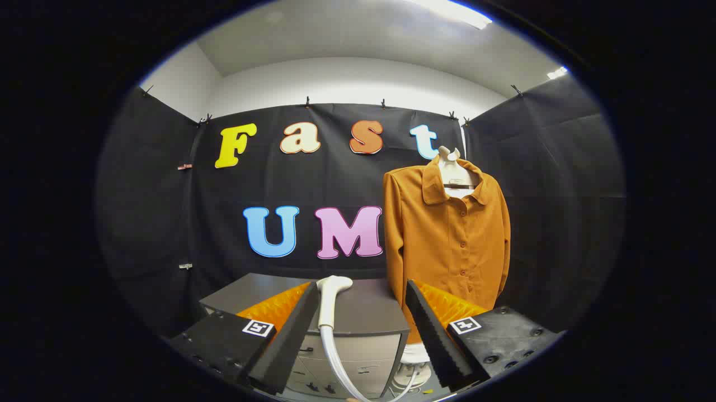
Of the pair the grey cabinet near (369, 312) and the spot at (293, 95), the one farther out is the spot at (293, 95).
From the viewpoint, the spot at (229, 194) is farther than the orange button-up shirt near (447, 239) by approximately 418 millimeters.
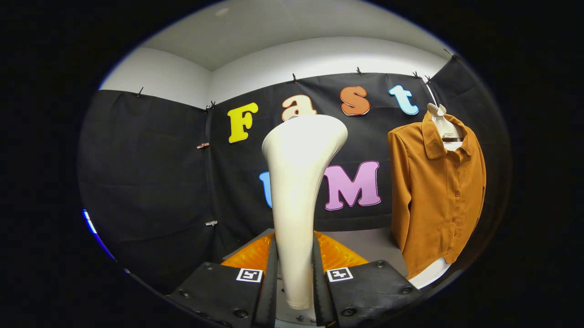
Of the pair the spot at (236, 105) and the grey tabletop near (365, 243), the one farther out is the spot at (236, 105).
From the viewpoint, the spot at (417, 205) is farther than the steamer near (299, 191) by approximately 172 millimeters.
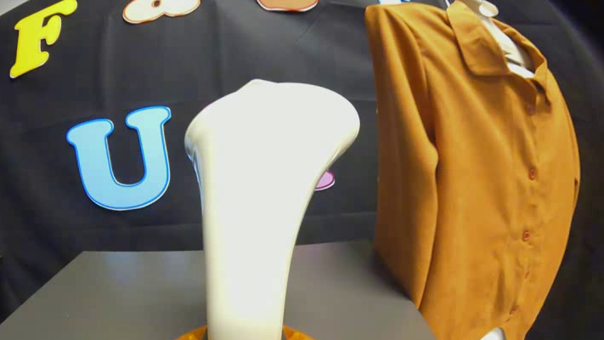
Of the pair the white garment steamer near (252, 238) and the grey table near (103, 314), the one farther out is the grey table.
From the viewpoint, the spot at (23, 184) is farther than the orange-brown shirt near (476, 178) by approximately 288 millimeters.
